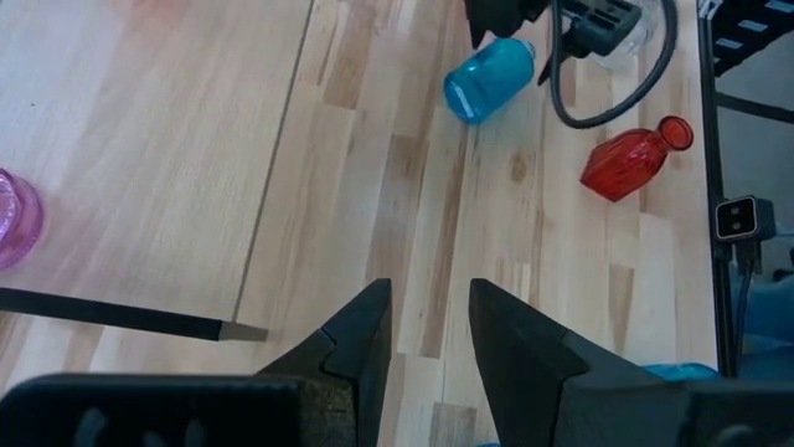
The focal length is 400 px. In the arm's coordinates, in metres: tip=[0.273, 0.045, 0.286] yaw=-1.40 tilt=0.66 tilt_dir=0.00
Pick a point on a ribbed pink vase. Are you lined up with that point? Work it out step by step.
Ribbed pink vase: at (20, 203)
Going straight down, the gripper lands at: (372, 337)
Gap right in the image ≈ -0.211 m
Gap up in the image ≈ 0.067 m
Image right, in the arm's axes = (cos(yaw), sin(yaw)) = (cos(-1.40), sin(-1.40)) = (0.170, -0.985)
Image up, in the arm's axes = (-sin(yaw), cos(yaw)) = (0.985, 0.170)
Move = gap right * image right + gap up * image up = -0.211 * (0.170, -0.985) + 0.067 * (0.985, 0.170) = (0.030, 0.219) m
Target = tip + move = (0.273, 0.045) + (0.030, 0.219) = (0.303, 0.264) m
Distance to move = sqrt(0.030^2 + 0.219^2) = 0.221 m
Lined up (within 0.02 m)? 0.221 >= 0.02, so no
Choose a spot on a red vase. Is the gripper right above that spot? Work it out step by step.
Red vase: at (627, 159)
Going straight down, the gripper lands at: (372, 337)
Gap right in the image ≈ 0.264 m
Gap up in the image ≈ 0.179 m
Image right, in the arm's axes = (cos(yaw), sin(yaw)) = (cos(-1.40), sin(-1.40)) = (0.170, -0.985)
Image up, in the arm's axes = (-sin(yaw), cos(yaw)) = (0.985, 0.170)
Move = gap right * image right + gap up * image up = 0.264 * (0.170, -0.985) + 0.179 * (0.985, 0.170) = (0.221, -0.230) m
Target = tip + move = (0.273, 0.045) + (0.221, -0.230) = (0.494, -0.185) m
Distance to move = sqrt(0.221^2 + (-0.230)^2) = 0.319 m
Lined up (within 0.02 m)? 0.319 >= 0.02, so no
